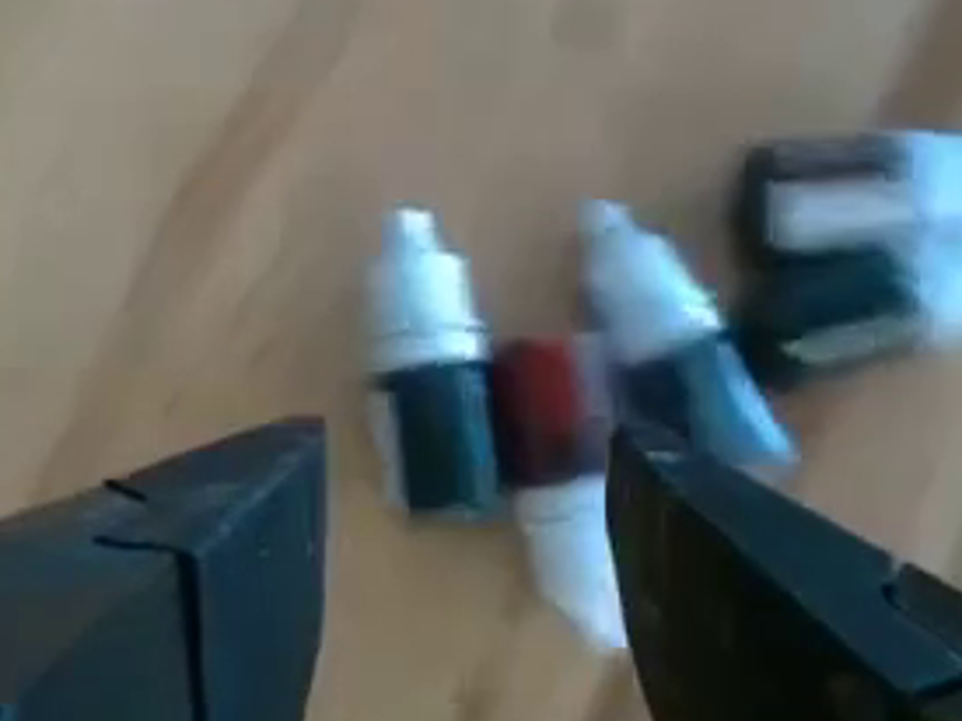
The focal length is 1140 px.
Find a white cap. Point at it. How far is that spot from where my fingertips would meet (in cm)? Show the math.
Where the fingertips would meet: at (485, 461), depth ≈ 10.9 cm
White cap: at (645, 292), depth ≈ 17.0 cm
Ahead = object depth − fingertip depth = 17.0 − 10.9 = 6.1 cm
Right of the fingertips ≈ 3.0 cm
Down from the fingertips ≈ -1.5 cm
Straight-line distance = √(ahead² + right² + down²) = √(6.1² + 3.0² + (-1.5)²) = 7.0 cm
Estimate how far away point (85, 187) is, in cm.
18.4
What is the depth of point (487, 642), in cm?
17.4
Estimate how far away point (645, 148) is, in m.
0.189
